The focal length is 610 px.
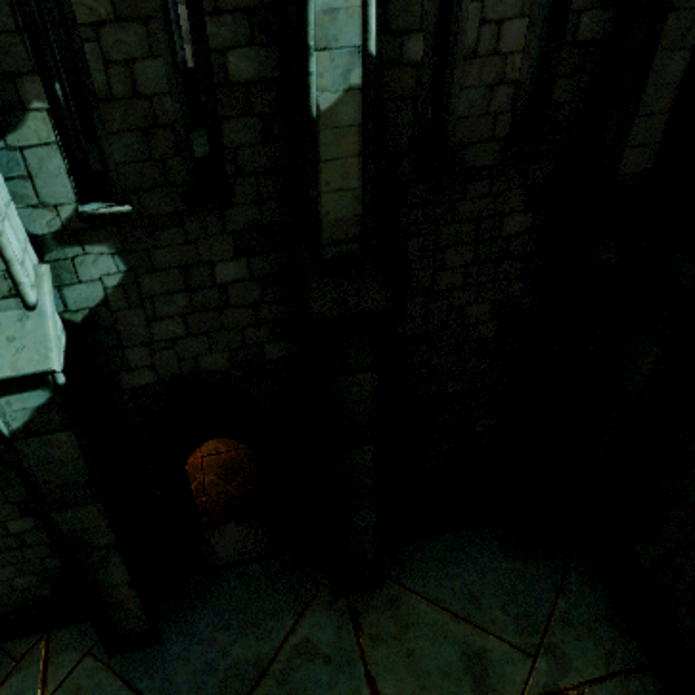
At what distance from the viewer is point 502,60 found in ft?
18.1

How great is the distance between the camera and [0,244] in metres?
4.91

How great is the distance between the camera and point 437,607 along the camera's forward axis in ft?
30.4

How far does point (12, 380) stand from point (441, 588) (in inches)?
267

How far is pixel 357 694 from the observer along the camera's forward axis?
8.48 m

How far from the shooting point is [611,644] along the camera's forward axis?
898 centimetres

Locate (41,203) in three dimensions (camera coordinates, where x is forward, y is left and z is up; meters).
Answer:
(5.29, 2.77, 1.31)

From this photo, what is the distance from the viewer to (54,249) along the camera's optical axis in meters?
5.62

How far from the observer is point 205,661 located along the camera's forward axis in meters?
8.71

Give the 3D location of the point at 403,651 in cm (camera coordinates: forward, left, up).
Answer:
(885, -73, -409)

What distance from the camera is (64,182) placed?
5.20 m

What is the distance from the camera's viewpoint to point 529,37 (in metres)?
5.43

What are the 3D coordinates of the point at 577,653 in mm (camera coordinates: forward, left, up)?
(8883, -3069, -4066)
